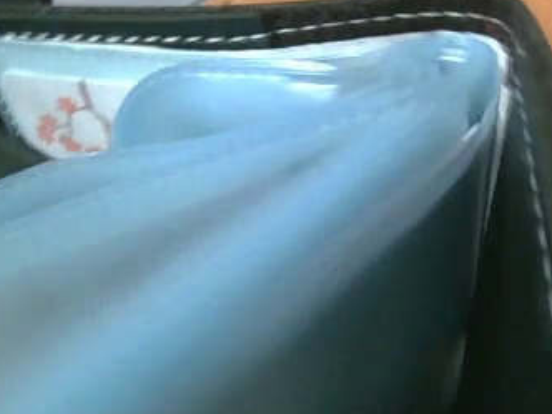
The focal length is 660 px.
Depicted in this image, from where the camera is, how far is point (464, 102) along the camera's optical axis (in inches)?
2.76

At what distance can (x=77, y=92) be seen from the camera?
93 millimetres

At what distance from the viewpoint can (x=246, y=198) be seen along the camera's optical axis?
7.3cm

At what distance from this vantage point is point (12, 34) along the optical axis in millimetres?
94

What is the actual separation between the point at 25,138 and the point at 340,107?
5.5 centimetres

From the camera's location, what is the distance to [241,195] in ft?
0.240

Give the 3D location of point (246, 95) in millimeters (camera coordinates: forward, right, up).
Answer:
(80, -3, 14)

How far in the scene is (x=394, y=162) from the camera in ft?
0.228

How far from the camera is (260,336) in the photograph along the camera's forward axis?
7.0cm

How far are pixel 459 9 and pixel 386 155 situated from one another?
1.9cm

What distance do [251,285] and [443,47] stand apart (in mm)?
34

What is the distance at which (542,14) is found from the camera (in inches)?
18.37

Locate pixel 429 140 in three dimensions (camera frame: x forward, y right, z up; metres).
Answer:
(0.069, 0.017, 0.007)

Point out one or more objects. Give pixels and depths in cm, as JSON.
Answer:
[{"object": "floppy sleeves", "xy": [235, 315], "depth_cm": 6.9}, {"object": "slick card", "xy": [69, 118], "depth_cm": 9.7}]
